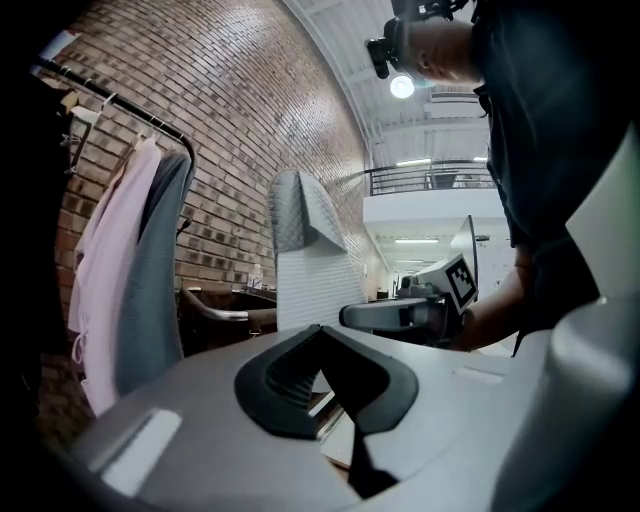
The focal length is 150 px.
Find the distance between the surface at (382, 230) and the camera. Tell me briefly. Around 351 centimetres.
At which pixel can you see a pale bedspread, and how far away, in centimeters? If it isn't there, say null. null
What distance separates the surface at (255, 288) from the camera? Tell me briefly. Depth: 70 centimetres.
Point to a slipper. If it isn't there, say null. (301, 261)
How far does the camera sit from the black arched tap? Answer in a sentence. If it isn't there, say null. null
